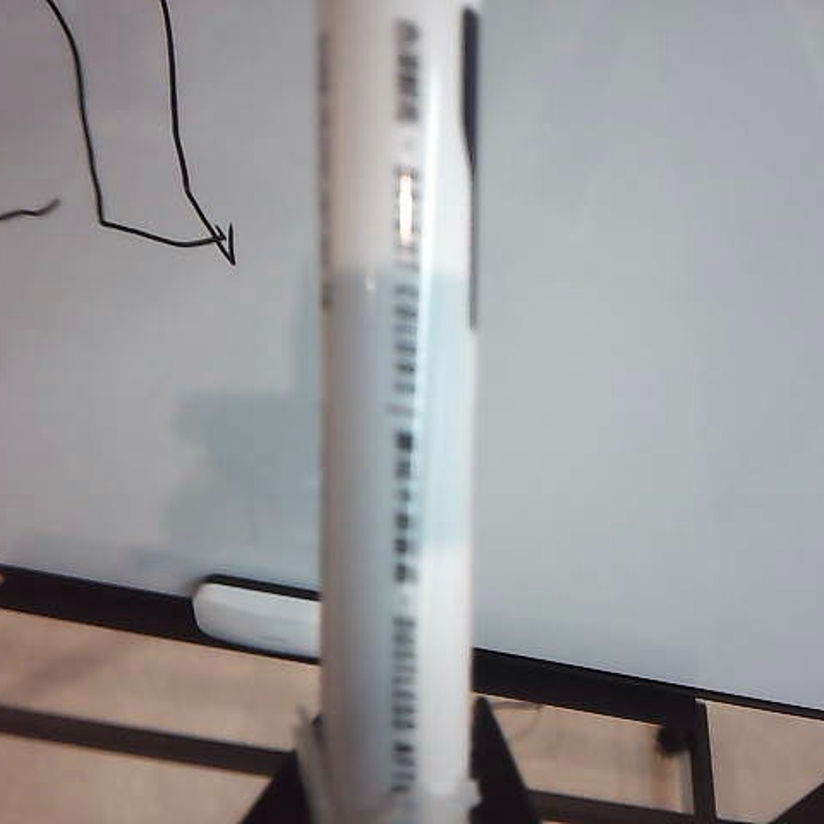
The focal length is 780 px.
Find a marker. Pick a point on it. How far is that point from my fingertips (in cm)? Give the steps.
Where the fingertips would meet: at (410, 713), depth ≈ 9.6 cm
Marker: at (399, 60), depth ≈ 6.7 cm
Forward = object depth - fingertip depth = 6.7 - 9.6 = -2.9 cm
Right of the fingertips ≈ 0.2 cm
Down from the fingertips ≈ -6.7 cm
Total distance = sqrt(forward^2 + right^2 + down^2) = sqrt((-2.9)^2 + 0.2^2 + (-6.7)^2) = 7.3 cm
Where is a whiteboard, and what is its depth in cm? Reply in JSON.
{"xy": [751, 454], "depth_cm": 44.5}
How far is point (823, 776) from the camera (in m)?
1.313
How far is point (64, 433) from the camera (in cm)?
50.7
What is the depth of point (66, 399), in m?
0.481
